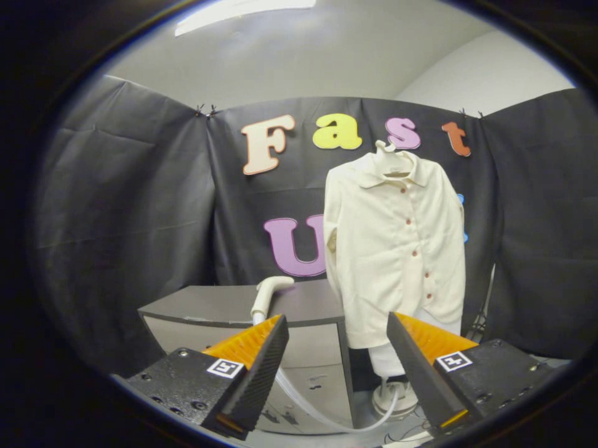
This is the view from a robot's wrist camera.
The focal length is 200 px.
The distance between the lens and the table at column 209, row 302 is 48.3 centimeters.
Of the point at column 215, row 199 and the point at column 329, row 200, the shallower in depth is the point at column 329, row 200.
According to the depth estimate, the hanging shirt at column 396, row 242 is 48.0 centimeters from the camera.
